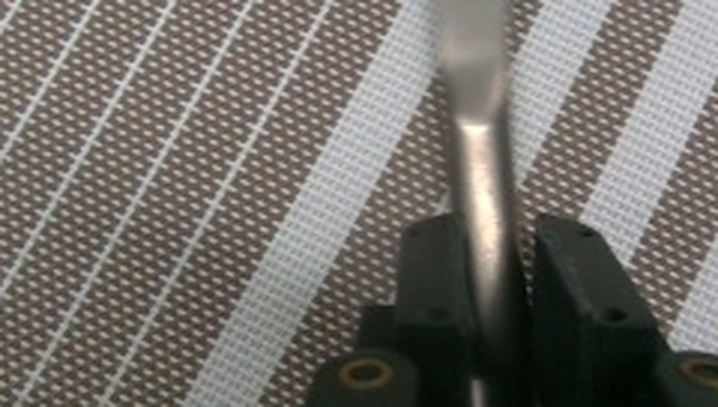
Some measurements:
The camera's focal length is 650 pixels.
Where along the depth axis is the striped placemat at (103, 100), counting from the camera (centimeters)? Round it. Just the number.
12

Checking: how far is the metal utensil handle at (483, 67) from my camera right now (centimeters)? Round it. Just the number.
11

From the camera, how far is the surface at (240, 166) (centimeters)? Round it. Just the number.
12

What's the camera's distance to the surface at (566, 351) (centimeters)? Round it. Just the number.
8

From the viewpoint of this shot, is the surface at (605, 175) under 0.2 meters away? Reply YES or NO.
YES

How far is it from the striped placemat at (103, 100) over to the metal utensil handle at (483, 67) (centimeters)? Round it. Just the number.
7

